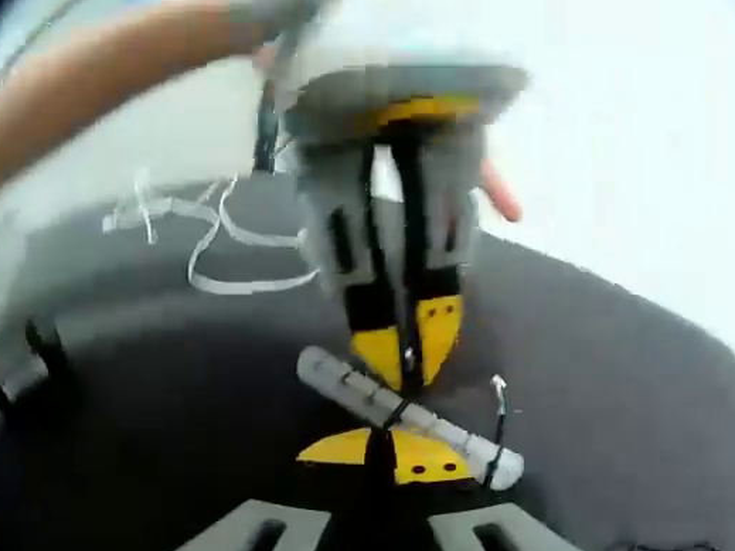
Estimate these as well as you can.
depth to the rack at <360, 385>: 0.140 m
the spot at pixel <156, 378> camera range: 0.132 m
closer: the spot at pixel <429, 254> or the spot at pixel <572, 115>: the spot at pixel <429, 254>
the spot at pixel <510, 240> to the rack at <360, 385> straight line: 0.428 m
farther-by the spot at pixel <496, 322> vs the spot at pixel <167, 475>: 0.136 m
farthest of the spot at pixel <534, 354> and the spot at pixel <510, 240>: the spot at pixel <510, 240>
